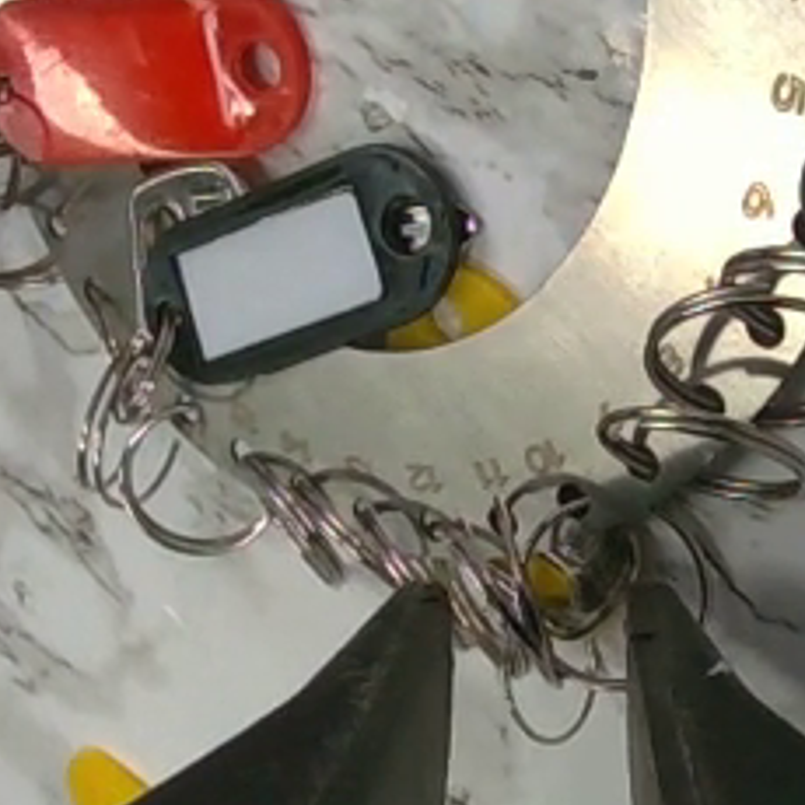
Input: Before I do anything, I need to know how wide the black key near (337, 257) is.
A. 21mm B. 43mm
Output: A. 21mm
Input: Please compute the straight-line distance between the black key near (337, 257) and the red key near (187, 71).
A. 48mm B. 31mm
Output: B. 31mm
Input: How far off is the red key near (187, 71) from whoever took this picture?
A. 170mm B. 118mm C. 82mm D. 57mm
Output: A. 170mm
